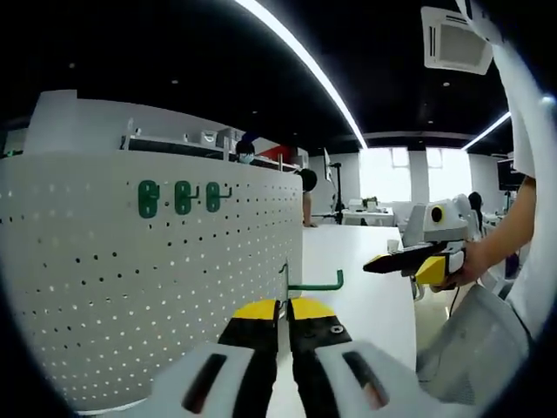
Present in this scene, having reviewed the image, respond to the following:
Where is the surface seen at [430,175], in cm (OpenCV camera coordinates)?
(457.3, -113.6, 415.9)

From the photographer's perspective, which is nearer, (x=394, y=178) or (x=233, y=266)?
(x=233, y=266)

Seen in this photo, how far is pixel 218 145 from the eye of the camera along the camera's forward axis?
2.544 m

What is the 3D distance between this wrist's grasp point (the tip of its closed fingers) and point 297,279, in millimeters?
410

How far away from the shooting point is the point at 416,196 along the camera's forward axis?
173.35 inches

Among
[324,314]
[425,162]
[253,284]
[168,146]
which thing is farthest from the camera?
[425,162]

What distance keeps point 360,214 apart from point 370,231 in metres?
1.947

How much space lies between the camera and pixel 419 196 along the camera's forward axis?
4357 mm

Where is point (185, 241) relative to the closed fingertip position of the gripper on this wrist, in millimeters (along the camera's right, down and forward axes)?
(-126, -11, 101)

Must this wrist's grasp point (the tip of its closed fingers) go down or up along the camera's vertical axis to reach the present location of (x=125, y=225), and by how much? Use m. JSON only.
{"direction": "up", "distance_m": 0.036}

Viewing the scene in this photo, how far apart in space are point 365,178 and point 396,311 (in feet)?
17.821

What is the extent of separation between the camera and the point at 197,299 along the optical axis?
0.237m

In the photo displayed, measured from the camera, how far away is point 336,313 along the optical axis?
436 mm

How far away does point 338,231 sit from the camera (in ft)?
5.369

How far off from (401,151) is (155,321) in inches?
243.77

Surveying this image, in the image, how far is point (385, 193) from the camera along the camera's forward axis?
483.4 cm

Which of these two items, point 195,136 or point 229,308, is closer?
point 229,308

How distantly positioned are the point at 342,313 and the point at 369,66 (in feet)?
10.028

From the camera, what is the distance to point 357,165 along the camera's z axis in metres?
5.290

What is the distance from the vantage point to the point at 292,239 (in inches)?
18.59

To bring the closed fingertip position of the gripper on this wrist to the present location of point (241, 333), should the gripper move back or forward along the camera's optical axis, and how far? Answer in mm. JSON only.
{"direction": "back", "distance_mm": 57}

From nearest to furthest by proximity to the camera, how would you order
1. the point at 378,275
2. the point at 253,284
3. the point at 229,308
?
the point at 229,308
the point at 253,284
the point at 378,275

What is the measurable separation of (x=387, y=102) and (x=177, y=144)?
12.621ft

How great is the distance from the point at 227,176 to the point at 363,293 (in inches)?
21.35

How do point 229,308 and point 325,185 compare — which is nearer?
point 229,308

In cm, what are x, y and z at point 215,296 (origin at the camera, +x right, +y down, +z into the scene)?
(-10.6, 13.6, 26.5)

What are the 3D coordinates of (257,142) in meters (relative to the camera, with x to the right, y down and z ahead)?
(-0.533, -1.602, 3.971)
